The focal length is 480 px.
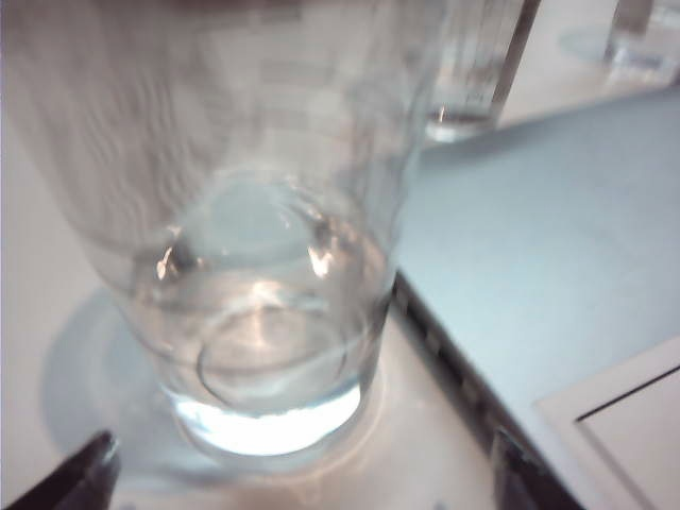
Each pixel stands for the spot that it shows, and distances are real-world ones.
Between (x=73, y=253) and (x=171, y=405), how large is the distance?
9.4 cm

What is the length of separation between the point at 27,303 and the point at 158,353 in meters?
0.06

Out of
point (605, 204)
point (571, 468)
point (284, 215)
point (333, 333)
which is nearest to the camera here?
point (571, 468)

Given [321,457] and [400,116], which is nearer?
[321,457]

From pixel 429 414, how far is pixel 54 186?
0.21 meters

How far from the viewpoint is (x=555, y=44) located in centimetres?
41.9

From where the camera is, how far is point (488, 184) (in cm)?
21.4

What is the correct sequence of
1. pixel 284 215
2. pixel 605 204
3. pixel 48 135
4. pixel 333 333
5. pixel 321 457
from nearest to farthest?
pixel 321 457
pixel 333 333
pixel 605 204
pixel 284 215
pixel 48 135

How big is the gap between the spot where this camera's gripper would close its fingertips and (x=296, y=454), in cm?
5.6

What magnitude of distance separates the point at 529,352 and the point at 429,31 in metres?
0.19

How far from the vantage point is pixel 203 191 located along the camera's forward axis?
243mm

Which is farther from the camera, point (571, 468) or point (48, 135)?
point (48, 135)

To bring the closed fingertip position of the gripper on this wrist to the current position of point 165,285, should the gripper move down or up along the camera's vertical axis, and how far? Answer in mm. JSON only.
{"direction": "up", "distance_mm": 26}

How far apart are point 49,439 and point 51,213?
0.12m

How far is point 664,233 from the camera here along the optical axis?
0.19m

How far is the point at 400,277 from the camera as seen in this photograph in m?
0.17

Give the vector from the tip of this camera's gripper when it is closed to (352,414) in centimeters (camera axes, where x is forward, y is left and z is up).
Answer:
(6.1, -1.0, -1.3)

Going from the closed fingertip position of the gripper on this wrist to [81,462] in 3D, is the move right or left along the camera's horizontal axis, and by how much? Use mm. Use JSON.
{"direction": "left", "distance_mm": 37}

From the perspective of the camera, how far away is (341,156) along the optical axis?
271 mm

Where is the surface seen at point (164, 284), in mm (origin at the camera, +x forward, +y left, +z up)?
(195, 74, -11)

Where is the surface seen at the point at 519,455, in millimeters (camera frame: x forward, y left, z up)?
(86, -30, -35)

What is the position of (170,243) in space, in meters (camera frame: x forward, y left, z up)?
(0.214, 0.079, 0.006)

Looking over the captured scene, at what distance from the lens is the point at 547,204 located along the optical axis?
0.668 ft

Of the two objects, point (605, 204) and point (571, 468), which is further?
point (605, 204)

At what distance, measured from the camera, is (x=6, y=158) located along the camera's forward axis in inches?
10.28

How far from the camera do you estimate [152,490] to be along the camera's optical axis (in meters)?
0.14

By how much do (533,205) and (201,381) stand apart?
14.8 centimetres
